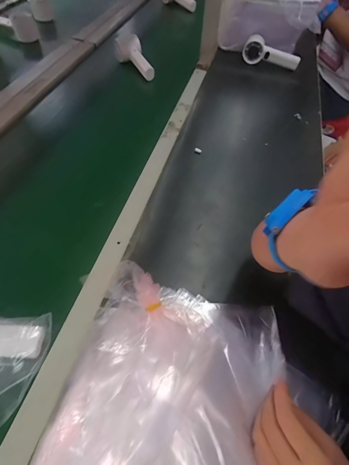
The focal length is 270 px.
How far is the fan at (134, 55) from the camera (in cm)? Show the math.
Edge pixels: (123, 30), (148, 81)
True span ~ 14.8 cm
Span in the image = sqrt((148 - 123)**2 + (81 - 30)**2) = 57 px
Depth = focal length * true span / span in the image = 270 * 14.8 / 57 = 70.1 cm
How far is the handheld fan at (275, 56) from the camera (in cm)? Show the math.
Edge pixels: (245, 43), (295, 70)
True span ~ 16.2 cm
Span in the image = sqrt((295 - 245)**2 + (70 - 43)**2) = 57 px
Depth = focal length * true span / span in the image = 270 * 16.2 / 57 = 76.7 cm
